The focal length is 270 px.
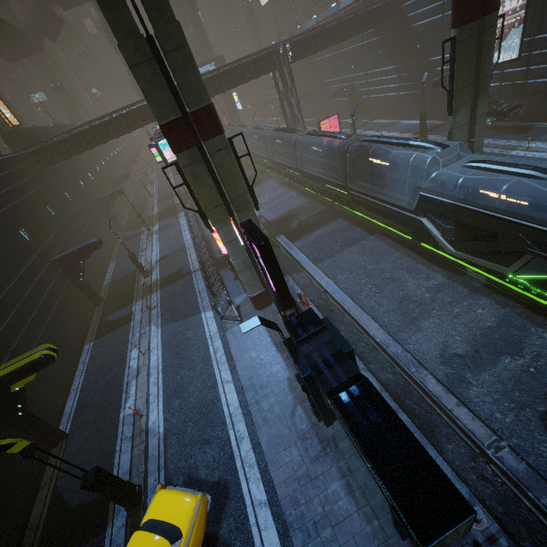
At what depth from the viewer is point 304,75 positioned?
50375mm

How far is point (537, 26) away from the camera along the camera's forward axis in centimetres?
2003

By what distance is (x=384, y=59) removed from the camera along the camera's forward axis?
109ft

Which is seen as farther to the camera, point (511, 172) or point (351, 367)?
point (511, 172)

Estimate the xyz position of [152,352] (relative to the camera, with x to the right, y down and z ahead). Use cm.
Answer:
(-718, 469, 1623)

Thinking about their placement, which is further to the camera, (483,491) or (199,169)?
(199,169)

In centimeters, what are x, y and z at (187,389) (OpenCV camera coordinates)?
(-418, 563, 1330)

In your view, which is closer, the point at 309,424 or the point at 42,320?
the point at 309,424

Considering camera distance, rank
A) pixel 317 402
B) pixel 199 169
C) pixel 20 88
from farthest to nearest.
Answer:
pixel 20 88 > pixel 199 169 > pixel 317 402

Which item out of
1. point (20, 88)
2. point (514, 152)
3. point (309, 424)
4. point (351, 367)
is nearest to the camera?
point (351, 367)

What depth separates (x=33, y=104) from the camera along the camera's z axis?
73.3 meters

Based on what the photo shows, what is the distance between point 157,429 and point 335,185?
64.1 feet

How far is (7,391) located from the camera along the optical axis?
36.1 feet

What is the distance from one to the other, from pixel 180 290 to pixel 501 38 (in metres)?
23.5

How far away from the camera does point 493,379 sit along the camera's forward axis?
10.3 metres

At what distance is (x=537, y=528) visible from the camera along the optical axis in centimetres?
725

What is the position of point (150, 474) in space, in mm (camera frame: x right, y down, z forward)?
(-4803, 7883, 10711)

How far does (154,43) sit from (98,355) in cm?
1723

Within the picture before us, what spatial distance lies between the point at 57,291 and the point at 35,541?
14.2m

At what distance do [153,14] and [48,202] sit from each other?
22.8m

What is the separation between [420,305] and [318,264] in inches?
287

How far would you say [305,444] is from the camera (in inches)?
382

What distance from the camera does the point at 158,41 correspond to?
9.22 m
